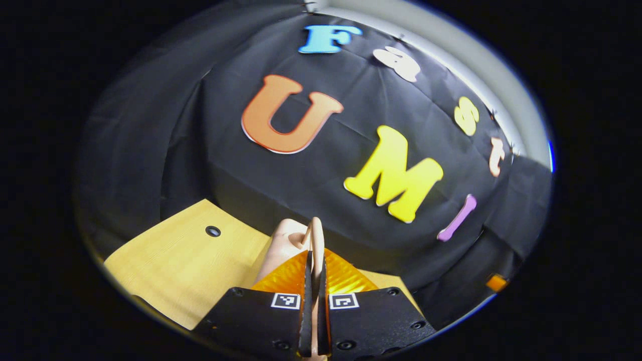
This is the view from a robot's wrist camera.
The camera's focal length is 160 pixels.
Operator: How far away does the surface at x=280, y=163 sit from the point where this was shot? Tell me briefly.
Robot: Along the camera's viewing axis, the surface at x=280, y=163 is 0.468 m out.
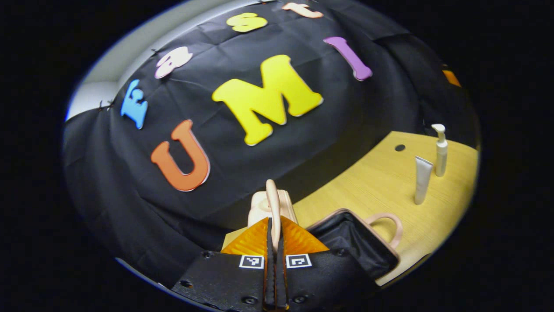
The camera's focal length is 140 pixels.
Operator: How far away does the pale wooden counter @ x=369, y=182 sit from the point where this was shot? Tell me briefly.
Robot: Along the camera's viewing axis, the pale wooden counter @ x=369, y=182 is 0.371 m out.
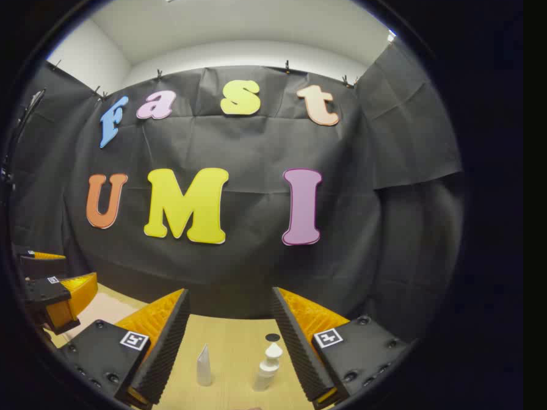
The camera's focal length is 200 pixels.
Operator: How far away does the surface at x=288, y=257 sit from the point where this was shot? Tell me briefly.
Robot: Along the camera's viewing axis, the surface at x=288, y=257 is 0.718 m out.
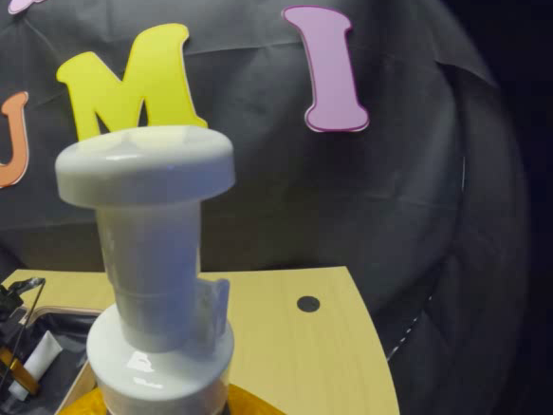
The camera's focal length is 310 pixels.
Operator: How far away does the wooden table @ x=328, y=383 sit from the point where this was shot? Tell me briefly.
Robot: Along the camera's viewing axis, the wooden table @ x=328, y=383 is 0.461 m out.
